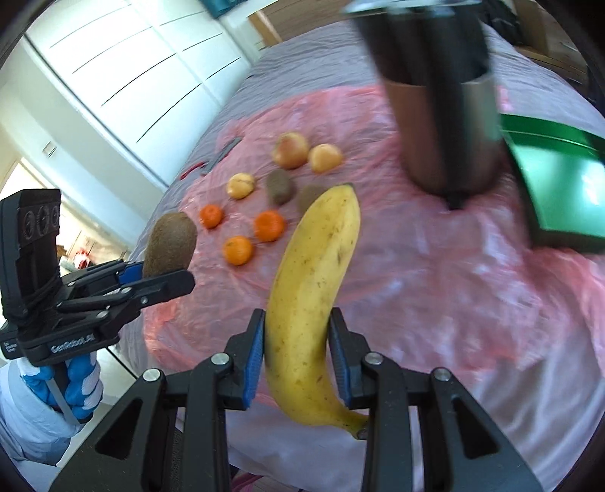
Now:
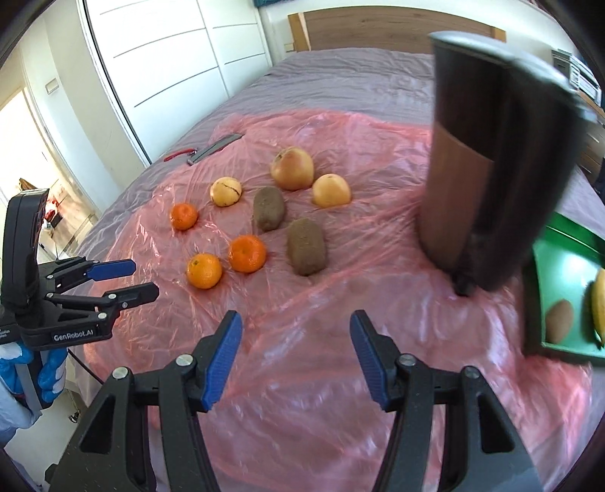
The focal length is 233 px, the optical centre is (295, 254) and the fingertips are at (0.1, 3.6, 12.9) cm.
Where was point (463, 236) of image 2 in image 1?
[434, 159]
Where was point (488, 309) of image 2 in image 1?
[479, 214]
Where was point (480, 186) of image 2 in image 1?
[426, 110]
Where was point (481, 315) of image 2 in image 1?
[473, 220]
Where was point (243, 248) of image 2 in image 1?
[263, 221]
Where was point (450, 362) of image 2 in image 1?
[453, 264]
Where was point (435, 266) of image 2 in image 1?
[427, 193]
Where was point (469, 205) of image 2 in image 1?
[426, 129]
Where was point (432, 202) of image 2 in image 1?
[407, 141]
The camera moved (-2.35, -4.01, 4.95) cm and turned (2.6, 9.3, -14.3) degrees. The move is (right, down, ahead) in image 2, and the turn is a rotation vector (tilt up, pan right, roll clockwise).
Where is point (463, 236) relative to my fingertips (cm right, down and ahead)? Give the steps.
Match in image 1: (434, 159)
Lens distortion: large, but it mostly cancels out here
Corrected for the turn = (434, 159) rotated by (-2.6, -9.3, 14.3) degrees = (401, 207)
Disparity in x = 401 - 463 = -62 px
Pixels from centre = 401 - 295 = 106 px
Depth = (focal length * move right - pixels from centre * move ahead) / disparity = (233 * (-2.35) - 106 * 4.95) / (-62) = (-547.55 - 524.7) / (-62) = -1072.25 / (-62) = 17.3 cm
Right of the camera ~ 15.4 cm
Down from the camera ~ -1.6 cm
From the fingertips = (right, down, depth) - fingertips = (15.4, -1.6, 17.3) - (0.1, 3.6, 12.9) = (15.3, -5.2, 4.4) cm
Between the fingers? no
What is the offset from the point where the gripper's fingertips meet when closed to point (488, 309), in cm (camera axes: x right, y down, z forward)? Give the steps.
Match in image 1: (479, 214)
Lens distortion: too large to triangulate
Estimated depth ~ 16.1 cm
Right of the camera ~ 18.4 cm
Down from the camera ~ 5.3 cm
From the fingertips = (right, down, depth) - fingertips = (18.4, 5.3, 16.1) - (0.1, 3.6, 12.9) = (18.3, 1.7, 3.2) cm
Between the fingers? no
